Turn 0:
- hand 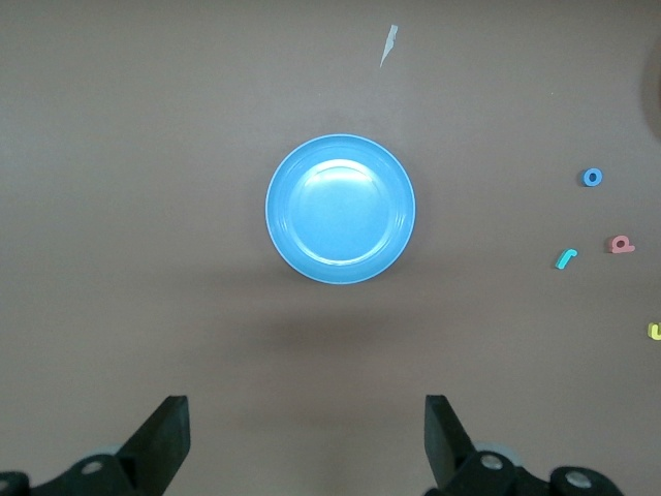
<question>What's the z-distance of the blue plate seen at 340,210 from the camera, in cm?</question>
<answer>About 54.5 cm.</answer>
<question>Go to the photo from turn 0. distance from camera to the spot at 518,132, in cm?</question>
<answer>About 53.8 cm.</answer>
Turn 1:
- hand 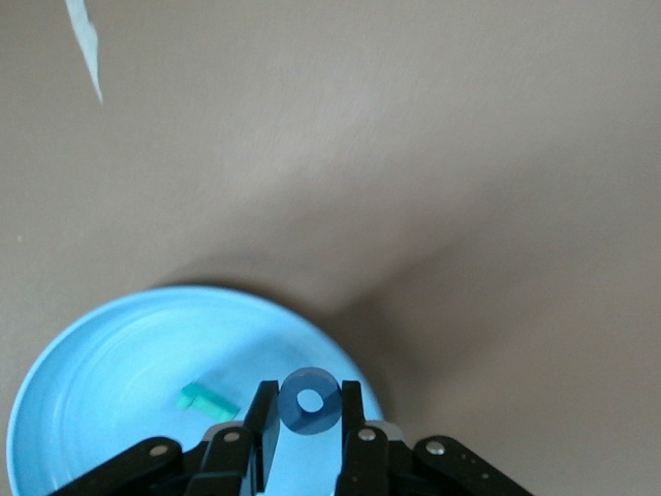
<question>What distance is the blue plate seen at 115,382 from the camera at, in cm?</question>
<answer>About 22.2 cm.</answer>
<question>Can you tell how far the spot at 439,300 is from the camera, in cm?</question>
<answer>About 22.0 cm.</answer>
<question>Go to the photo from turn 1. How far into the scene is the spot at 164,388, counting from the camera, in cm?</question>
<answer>About 22.3 cm.</answer>
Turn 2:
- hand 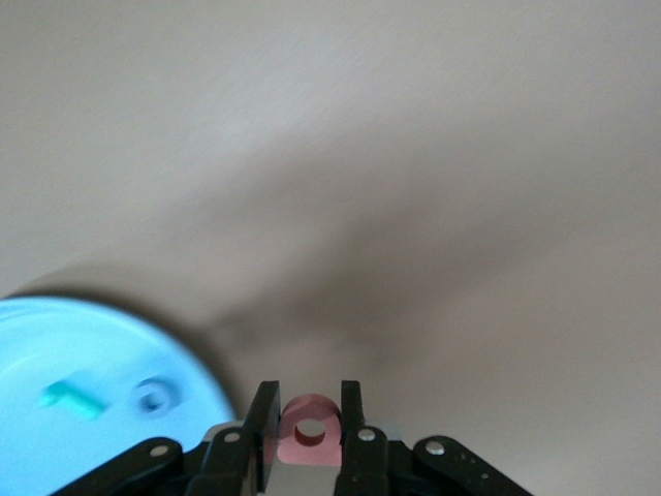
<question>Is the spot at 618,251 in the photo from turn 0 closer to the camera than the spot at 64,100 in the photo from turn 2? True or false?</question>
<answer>False.</answer>
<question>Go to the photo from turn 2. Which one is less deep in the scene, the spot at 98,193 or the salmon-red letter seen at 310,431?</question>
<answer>The salmon-red letter seen at 310,431.</answer>
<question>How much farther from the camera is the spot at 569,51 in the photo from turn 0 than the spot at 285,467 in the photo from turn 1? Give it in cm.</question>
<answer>29.5 cm.</answer>
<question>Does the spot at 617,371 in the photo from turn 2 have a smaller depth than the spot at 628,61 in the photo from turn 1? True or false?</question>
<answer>False.</answer>
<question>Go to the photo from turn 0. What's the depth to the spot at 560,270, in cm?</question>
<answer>About 56.8 cm.</answer>
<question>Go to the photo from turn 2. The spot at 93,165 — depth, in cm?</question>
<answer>About 21.3 cm.</answer>
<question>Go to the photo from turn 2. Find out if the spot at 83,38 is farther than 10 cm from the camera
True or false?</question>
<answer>True.</answer>
